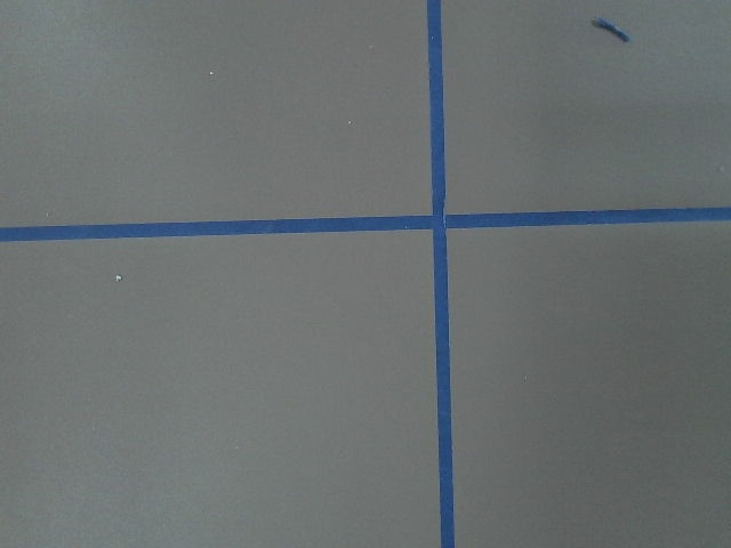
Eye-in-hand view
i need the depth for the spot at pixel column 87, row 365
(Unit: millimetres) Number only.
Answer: 395
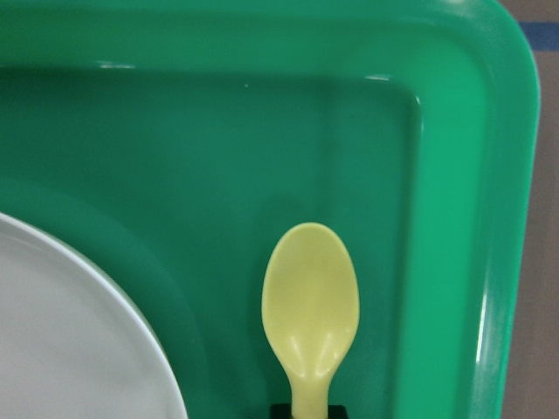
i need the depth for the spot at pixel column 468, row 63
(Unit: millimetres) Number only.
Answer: 136
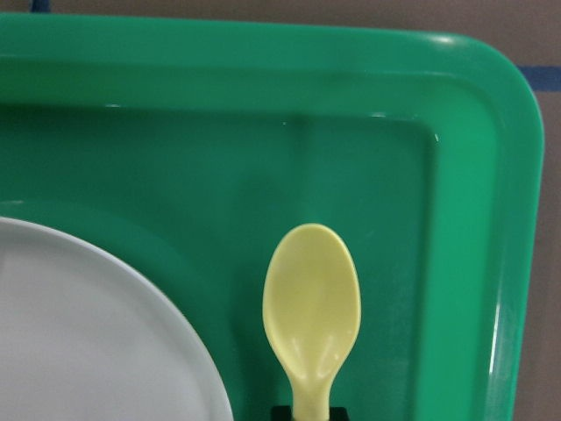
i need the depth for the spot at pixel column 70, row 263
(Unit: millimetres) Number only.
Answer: 163
